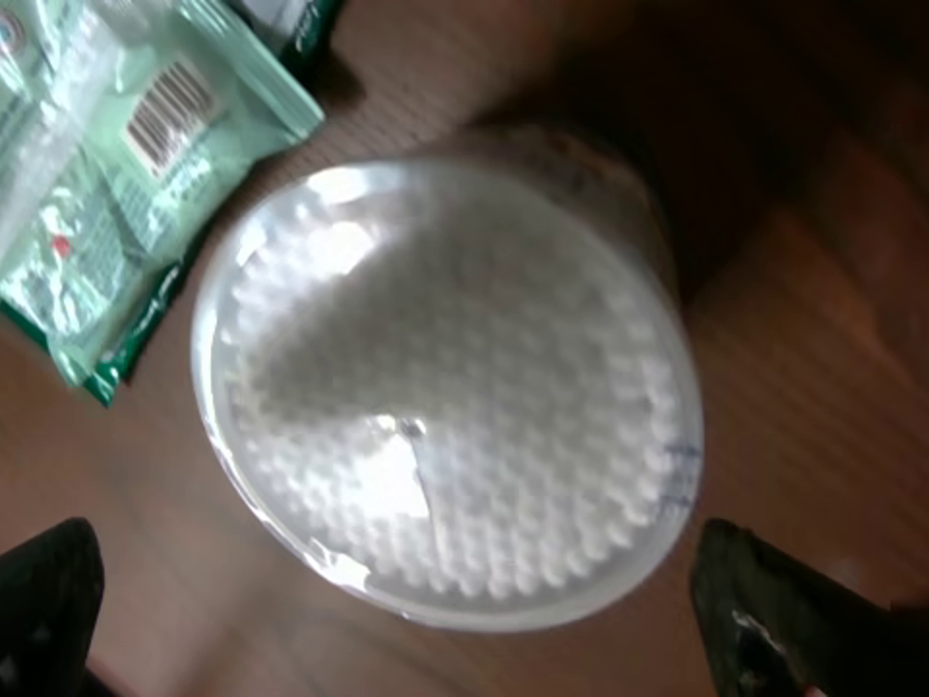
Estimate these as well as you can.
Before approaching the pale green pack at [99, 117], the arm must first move 7 centimeters left and 6 centimeters up.
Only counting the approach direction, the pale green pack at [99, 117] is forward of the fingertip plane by 10 centimeters.
